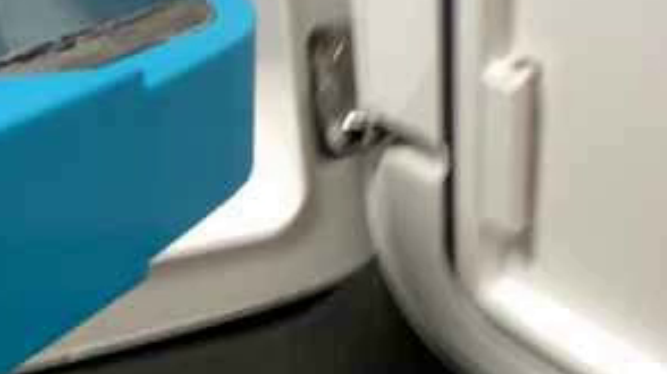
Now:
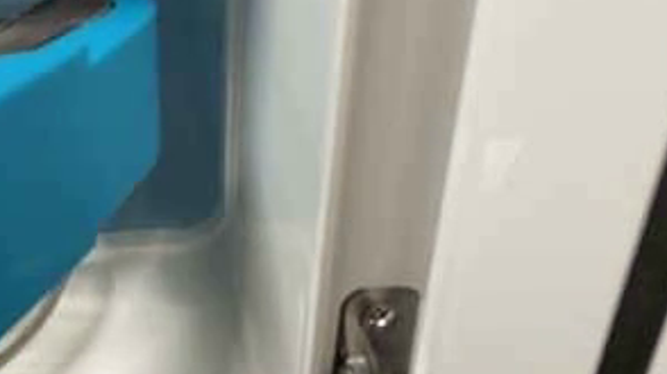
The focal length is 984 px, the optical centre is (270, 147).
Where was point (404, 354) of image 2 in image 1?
[351, 67]
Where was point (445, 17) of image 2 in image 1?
out of view
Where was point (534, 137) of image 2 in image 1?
out of view
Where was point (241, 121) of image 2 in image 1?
out of view
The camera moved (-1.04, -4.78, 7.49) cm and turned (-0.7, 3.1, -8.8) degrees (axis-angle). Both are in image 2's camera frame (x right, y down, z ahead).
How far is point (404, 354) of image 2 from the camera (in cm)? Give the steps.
Match in image 1: (351, 67)
Lens distortion: small
With the camera's turn undone = (351, 67) rotated by (0.7, -3.1, 8.8) degrees = (310, 64)
Disparity in y = 64 − 354 = -290 px
Pixels from centre = 64 − 147 = -83 px
Depth = (focal length × move down − pixels from centre × move ahead) / disparity = (984 × (-4.78) − (-83) × 7.49) / (-290) = (-4703.52 − (-621.67)) / (-290) = -4081.85 / (-290) = 14.1 cm
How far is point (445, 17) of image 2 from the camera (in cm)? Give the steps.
Match in image 1: out of view, so can't triangulate
Depth ≈ 11.5 cm
